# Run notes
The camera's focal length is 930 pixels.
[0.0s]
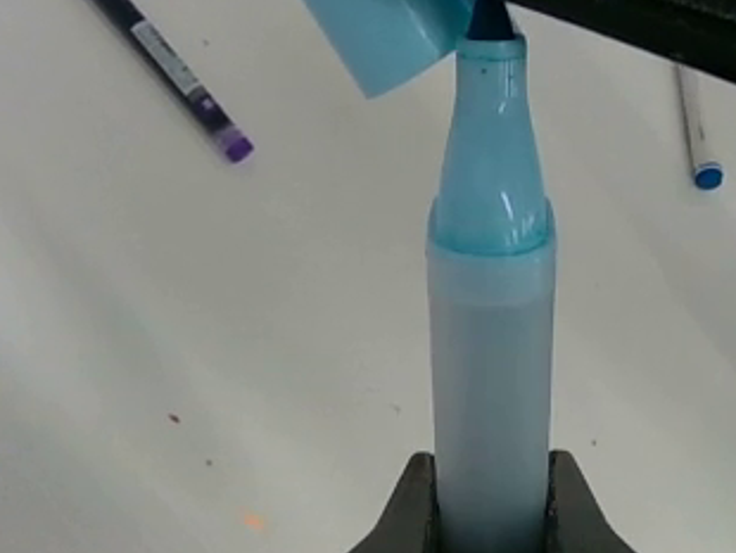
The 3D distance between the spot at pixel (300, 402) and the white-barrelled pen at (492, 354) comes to 23.3 cm.
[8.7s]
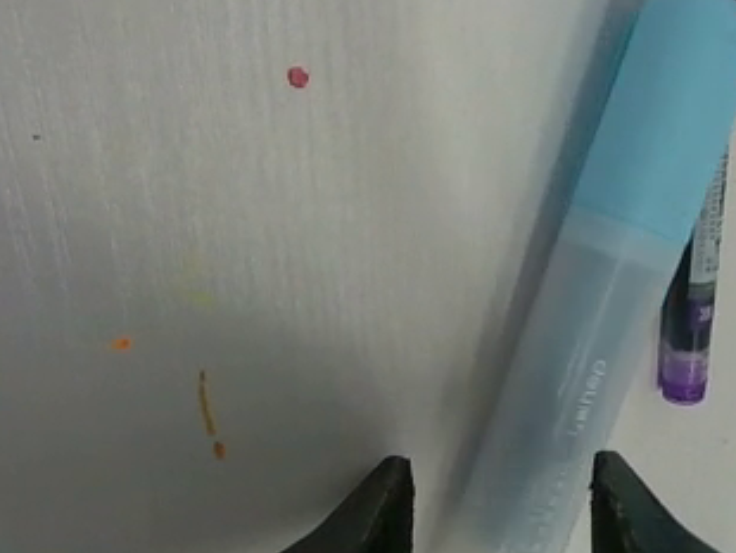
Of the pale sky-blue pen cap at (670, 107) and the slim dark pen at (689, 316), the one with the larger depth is the slim dark pen.
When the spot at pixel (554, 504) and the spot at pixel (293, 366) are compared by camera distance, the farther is the spot at pixel (554, 504).
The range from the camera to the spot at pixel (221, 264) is 12.1 cm.
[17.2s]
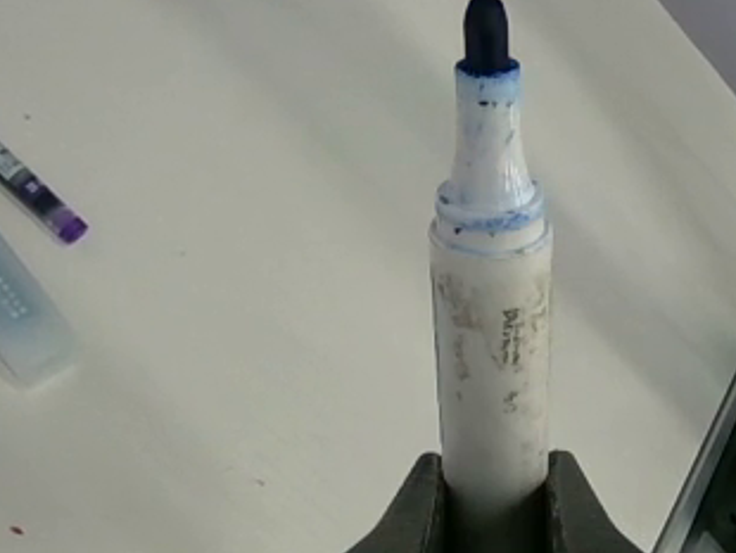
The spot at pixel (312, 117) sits 43.9 cm from the camera.
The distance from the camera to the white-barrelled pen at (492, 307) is 10.8 cm.
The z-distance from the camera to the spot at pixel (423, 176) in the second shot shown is 13.8 cm.
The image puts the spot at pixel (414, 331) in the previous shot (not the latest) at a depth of 14.4 cm.
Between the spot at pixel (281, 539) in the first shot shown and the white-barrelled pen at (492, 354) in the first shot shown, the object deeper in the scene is the spot at pixel (281, 539) in the first shot shown.
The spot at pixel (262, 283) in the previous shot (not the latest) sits 12.5 cm from the camera.
